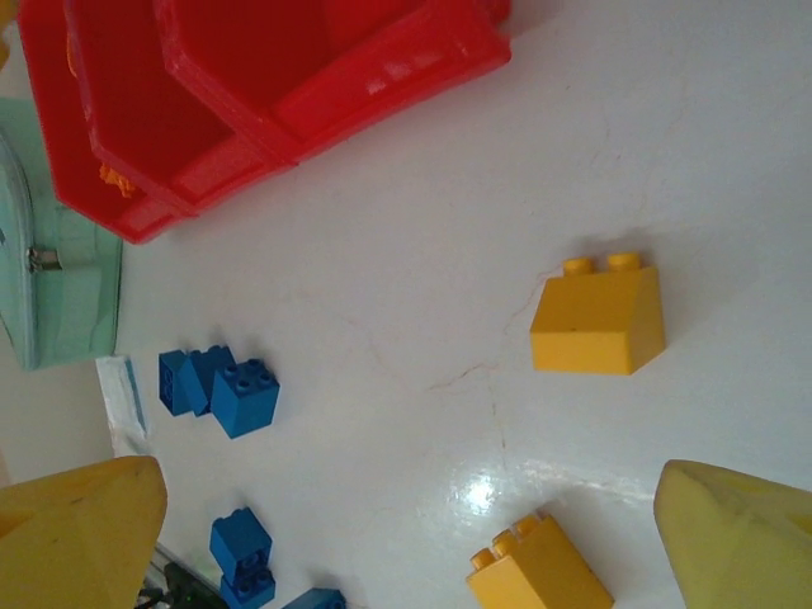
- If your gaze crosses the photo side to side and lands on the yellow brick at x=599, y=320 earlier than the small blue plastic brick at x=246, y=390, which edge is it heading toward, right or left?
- Left
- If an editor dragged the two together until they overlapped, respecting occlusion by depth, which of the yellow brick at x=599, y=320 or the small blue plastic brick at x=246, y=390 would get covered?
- The small blue plastic brick
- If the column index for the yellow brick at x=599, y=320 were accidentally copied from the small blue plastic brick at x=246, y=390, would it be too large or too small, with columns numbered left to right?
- Too small
